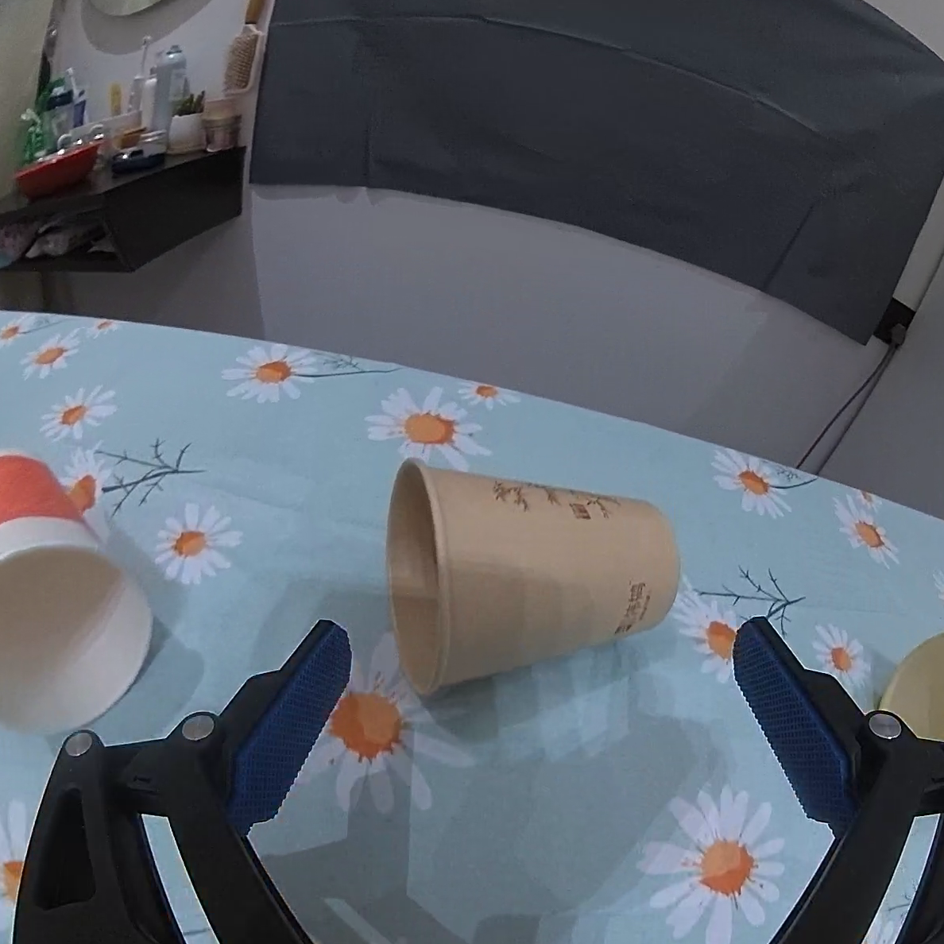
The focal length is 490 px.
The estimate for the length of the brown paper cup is 98 mm.
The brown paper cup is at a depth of 129 mm.
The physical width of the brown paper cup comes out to 57 mm.
